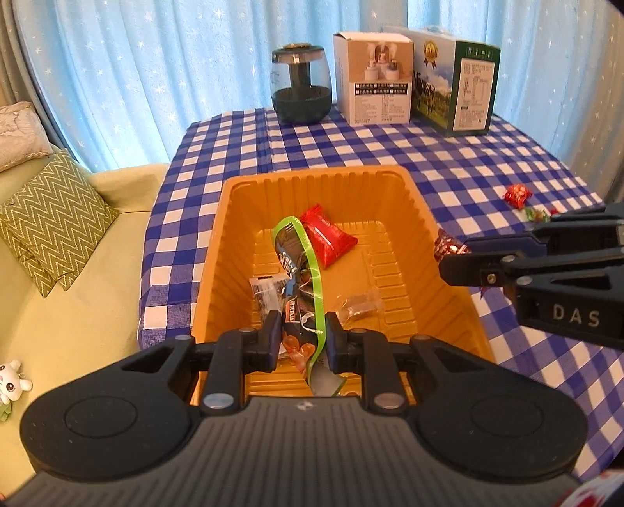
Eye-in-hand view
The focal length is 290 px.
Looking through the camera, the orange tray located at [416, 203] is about 0.277 m away.
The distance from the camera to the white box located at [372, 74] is 0.468 m.
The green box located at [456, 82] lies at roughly 0.409 m from the camera.
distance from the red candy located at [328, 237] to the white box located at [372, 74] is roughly 0.370 m
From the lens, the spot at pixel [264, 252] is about 0.328 m away.
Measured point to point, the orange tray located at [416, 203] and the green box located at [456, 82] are 0.326 m apart.
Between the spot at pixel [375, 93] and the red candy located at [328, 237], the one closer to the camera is the red candy located at [328, 237].
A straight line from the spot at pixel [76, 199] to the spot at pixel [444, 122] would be 1.115 m long.
